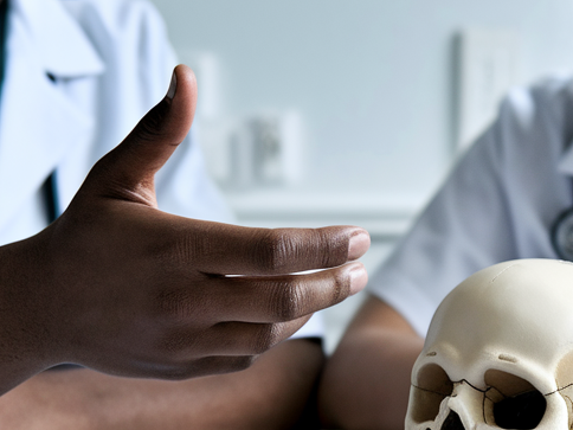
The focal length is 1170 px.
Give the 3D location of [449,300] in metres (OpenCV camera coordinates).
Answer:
(0.10, 0.05, 0.69)

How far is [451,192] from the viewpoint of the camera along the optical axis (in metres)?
1.50

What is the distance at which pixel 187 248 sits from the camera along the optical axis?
669 mm

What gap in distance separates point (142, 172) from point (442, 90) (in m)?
1.52

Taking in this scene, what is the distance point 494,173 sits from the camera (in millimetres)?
1500

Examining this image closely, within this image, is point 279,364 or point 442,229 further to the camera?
point 442,229

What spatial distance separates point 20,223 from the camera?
133 centimetres

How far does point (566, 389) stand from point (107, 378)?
1.88 ft

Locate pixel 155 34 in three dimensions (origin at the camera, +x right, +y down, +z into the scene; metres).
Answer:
(-0.17, -0.23, 1.57)

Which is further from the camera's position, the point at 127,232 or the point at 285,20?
the point at 285,20

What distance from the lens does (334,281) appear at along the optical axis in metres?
0.68

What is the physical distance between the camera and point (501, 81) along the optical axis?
2.16 meters

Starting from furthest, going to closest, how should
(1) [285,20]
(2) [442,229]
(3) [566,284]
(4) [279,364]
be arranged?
(1) [285,20], (2) [442,229], (4) [279,364], (3) [566,284]

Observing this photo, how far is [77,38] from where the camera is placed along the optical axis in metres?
1.50

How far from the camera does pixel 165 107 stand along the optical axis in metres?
0.70

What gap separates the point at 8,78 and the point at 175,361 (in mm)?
740

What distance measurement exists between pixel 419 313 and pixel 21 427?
52 centimetres

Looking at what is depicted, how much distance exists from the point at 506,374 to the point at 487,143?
2.87 ft

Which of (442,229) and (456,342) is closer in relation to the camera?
(456,342)

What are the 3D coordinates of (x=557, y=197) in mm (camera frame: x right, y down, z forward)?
(340, -23, 1453)

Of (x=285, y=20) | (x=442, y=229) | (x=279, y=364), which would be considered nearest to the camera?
(x=279, y=364)

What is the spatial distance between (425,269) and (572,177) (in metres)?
0.22

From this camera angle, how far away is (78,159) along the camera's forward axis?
1.41 metres
